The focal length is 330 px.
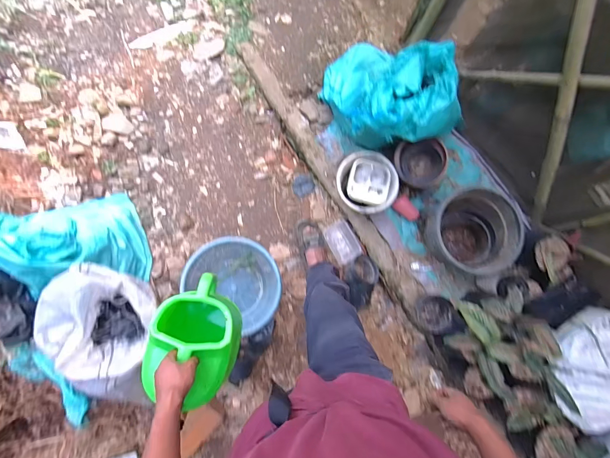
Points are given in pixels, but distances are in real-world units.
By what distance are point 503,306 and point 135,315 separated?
49.79 inches

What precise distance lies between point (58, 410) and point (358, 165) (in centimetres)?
145.3

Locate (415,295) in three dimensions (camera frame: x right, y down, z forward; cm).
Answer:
(47.7, 28.6, 140.9)

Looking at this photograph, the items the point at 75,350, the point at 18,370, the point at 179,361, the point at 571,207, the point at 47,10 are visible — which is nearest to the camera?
the point at 179,361

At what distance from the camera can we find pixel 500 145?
1464 millimetres

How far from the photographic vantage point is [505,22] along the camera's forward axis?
1188mm

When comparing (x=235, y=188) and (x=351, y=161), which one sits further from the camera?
(x=235, y=188)

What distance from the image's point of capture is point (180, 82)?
1585mm

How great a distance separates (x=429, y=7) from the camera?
1280mm

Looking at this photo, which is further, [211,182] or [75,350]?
[211,182]

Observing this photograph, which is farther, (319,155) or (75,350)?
(319,155)

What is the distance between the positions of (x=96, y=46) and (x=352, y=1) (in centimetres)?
127.3

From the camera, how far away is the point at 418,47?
118.2 centimetres

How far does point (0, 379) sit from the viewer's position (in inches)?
43.94

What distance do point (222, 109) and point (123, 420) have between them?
54.28 inches

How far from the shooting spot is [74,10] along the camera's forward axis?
1575mm

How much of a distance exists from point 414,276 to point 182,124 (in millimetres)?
1285

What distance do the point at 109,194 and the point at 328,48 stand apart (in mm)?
1229

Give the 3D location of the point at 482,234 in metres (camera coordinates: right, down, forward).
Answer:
(0.740, 0.024, 1.355)

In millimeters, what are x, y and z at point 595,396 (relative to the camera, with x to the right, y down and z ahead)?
(1038, 600, 1165)

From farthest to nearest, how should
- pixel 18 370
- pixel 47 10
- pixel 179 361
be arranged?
1. pixel 47 10
2. pixel 18 370
3. pixel 179 361

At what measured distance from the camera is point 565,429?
120.9 cm

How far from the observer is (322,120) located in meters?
1.559
